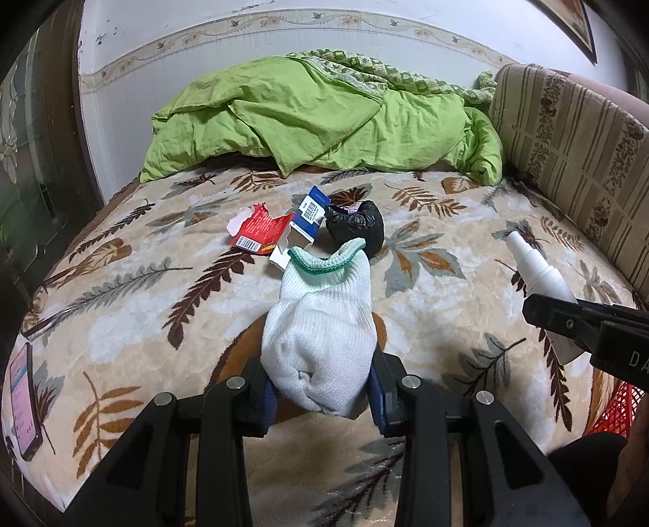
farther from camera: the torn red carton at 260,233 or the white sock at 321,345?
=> The torn red carton.
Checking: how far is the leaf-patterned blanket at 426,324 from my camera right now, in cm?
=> About 22 cm from the camera.
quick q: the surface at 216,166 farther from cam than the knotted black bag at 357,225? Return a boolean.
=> true
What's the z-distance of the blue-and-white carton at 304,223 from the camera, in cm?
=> I'd estimate 28 cm.
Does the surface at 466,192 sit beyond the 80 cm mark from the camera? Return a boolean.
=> false
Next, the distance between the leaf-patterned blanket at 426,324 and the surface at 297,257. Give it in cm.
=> Straight line: 15 cm.
